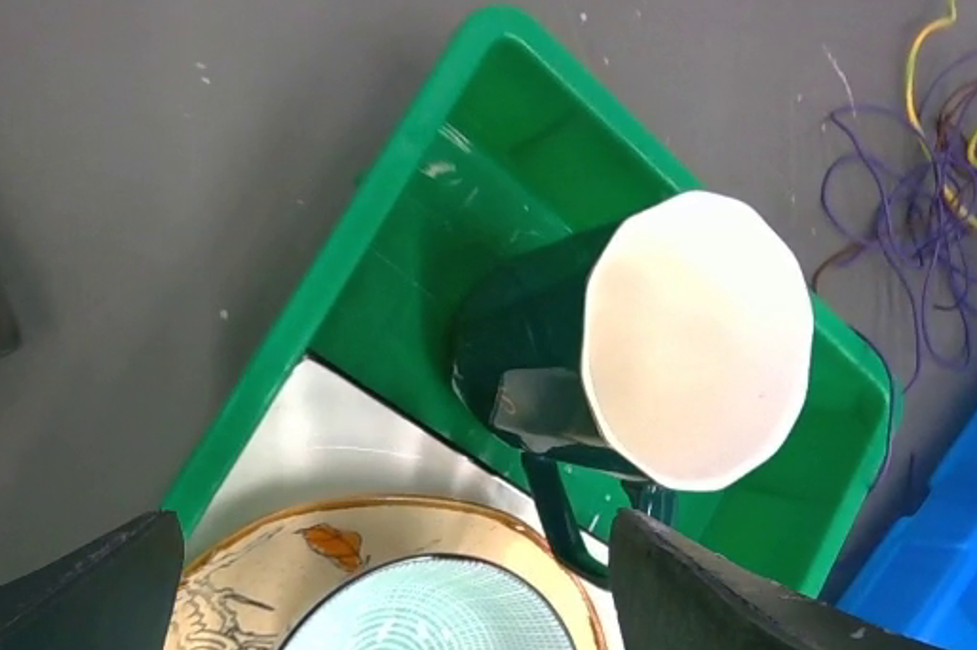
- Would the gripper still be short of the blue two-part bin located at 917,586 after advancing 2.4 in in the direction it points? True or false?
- True
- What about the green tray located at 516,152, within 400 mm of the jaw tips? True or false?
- True
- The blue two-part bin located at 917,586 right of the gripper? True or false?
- True
